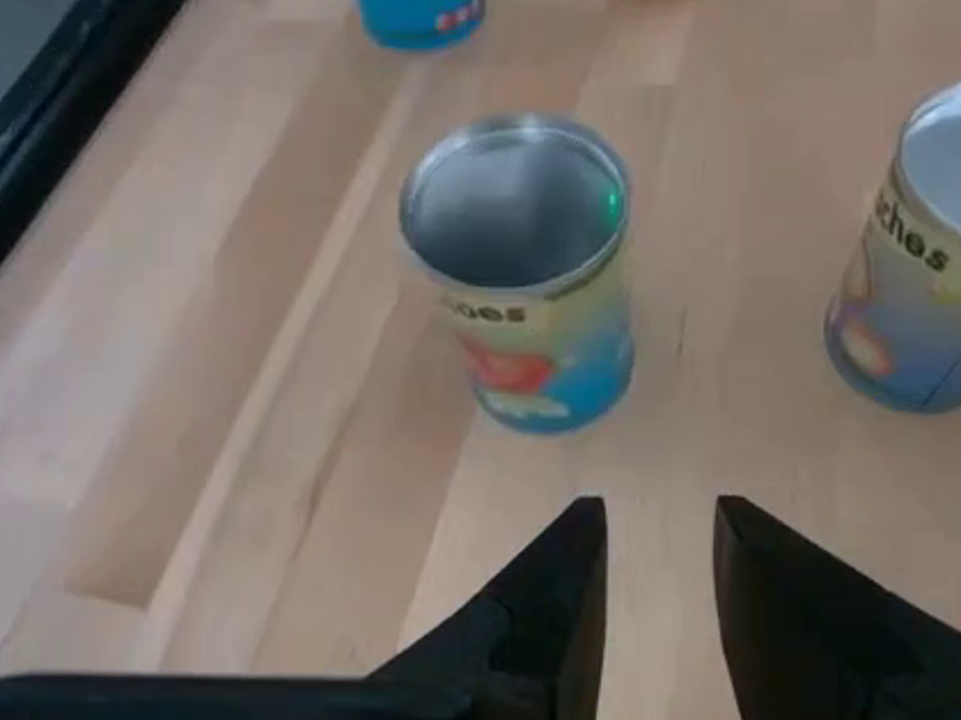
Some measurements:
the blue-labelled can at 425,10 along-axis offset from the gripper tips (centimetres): 31.4
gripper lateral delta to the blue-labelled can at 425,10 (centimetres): left by 9.2
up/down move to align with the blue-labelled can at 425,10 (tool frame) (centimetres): up by 11.0
